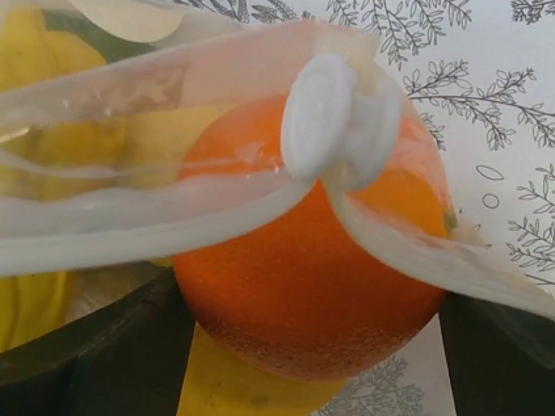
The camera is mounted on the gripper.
Give me the direct distance from the spot at pixel [499, 51] to the round orange near [311, 269]. (in centimeters)
Answer: 14.1 centimeters
Using depth, how far is the spot at pixel [331, 411] from the spot at pixel [505, 340]? (in centimeters)
Answer: 14.1 centimeters
Tell me the distance from the camera to the spot at pixel [499, 51]. (in centimeters)
Answer: 20.1 centimeters
how far away is the round orange near [311, 269] from the camera in this shot
(in centimeters)
Answer: 11.6 centimeters
Out of the spot at pixel [476, 219] and the spot at pixel [505, 340], which one is the farther away?
Answer: The spot at pixel [476, 219]
Checking: how far is the spot at pixel [331, 411] from my camera right now? (in centimeters)
Answer: 21.7 centimeters
How far off is the spot at pixel [185, 305] from whoever took this picture? (in centimeters)
Answer: 13.5 centimeters
Tell me whether the spot at pixel [12, 354] is closer to the camera than the spot at pixel [449, 343]. True or false?
Answer: True
